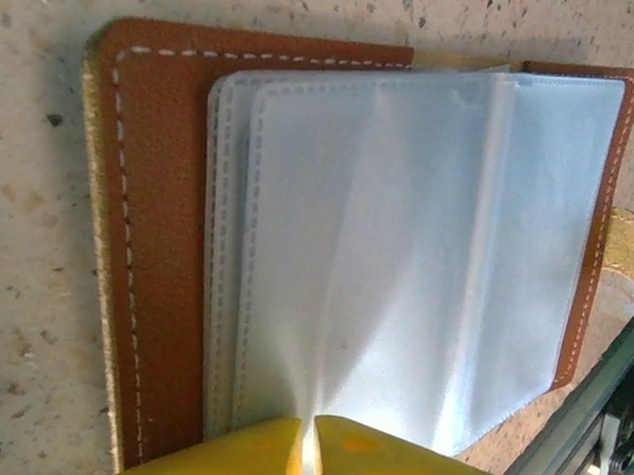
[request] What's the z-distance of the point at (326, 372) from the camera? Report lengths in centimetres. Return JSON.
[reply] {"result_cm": 9.2}
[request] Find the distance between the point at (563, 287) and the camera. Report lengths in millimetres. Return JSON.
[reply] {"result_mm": 157}
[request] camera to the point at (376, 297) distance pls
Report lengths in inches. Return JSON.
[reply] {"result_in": 3.8}
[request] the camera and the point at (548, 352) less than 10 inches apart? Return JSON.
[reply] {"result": true}
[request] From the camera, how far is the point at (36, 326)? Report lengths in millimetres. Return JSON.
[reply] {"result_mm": 62}
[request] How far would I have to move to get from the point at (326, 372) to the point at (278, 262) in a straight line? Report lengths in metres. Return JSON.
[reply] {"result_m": 0.026}
